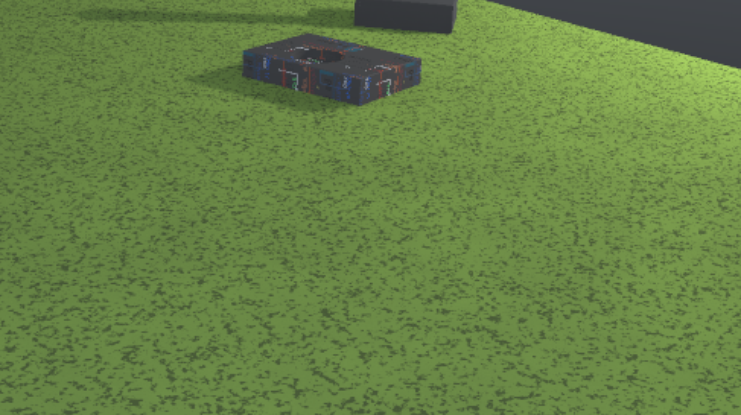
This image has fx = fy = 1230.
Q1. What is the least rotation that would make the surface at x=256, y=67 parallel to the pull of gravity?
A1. 0 deg

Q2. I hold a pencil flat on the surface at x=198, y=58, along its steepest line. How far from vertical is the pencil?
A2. 90 deg

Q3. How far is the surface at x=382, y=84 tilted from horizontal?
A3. 90 deg

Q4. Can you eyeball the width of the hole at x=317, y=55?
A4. 3.3 centimetres

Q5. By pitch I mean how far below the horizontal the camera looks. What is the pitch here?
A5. 22 deg

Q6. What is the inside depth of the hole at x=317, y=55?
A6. 0.6 centimetres

